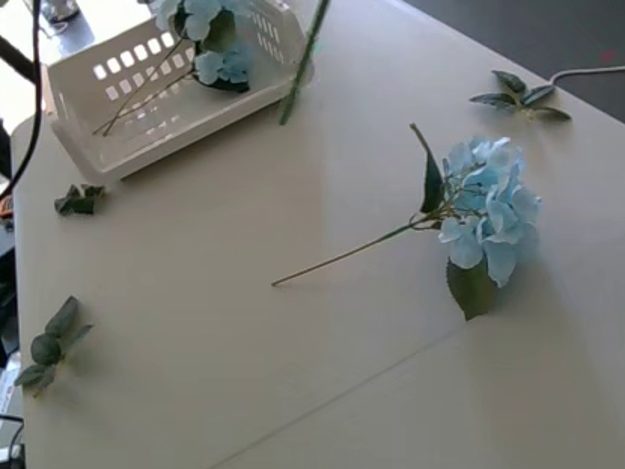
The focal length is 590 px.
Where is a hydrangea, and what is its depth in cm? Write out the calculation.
Position in the image: (487, 204)
Endpoints: (486, 266), (494, 141)
Size in the image = sqrt((494 - 486)^2 + (266 - 141)^2) = 125 px
Real size ≈ 11.9 cm
Depth = focal length * real size / size in the image = 590 * 11.9 / 125 = 56.2 cm
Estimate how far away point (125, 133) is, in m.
0.94
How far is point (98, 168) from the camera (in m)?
0.82
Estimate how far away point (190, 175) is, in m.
0.82
